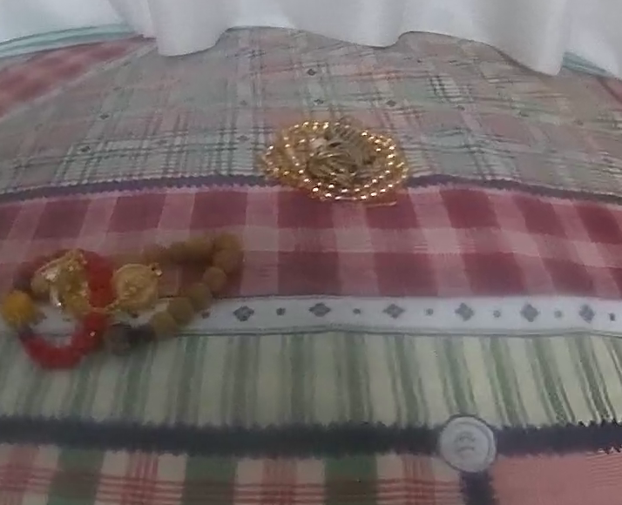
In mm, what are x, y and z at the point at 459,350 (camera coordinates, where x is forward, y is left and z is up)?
(215, -63, -37)

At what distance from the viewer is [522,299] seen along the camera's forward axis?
23.8 centimetres

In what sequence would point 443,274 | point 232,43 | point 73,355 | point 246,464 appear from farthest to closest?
point 232,43, point 443,274, point 73,355, point 246,464

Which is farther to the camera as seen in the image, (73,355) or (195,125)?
(195,125)

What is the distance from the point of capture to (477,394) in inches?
7.85

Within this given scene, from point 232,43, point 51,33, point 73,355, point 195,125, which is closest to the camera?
point 73,355

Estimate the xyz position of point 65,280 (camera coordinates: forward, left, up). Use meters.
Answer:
(0.228, 0.112, -0.011)

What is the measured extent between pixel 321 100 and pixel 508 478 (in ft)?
0.923

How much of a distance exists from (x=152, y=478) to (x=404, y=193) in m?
0.199

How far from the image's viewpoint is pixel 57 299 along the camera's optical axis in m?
0.227

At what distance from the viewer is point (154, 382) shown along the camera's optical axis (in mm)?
198

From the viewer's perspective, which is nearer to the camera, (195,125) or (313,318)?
(313,318)

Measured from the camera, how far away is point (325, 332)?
219 mm

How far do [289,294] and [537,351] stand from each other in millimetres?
113

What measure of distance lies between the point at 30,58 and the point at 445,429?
528 mm

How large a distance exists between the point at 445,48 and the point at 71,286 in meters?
0.401

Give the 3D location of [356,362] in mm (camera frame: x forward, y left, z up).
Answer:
(209, -19, -42)

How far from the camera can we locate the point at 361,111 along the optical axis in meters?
0.367

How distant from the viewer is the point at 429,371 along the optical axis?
0.207 meters

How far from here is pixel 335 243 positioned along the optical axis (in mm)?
262

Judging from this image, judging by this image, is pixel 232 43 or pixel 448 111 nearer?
pixel 448 111

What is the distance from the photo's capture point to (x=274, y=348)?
0.699 ft

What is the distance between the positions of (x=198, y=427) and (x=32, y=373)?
0.079 m
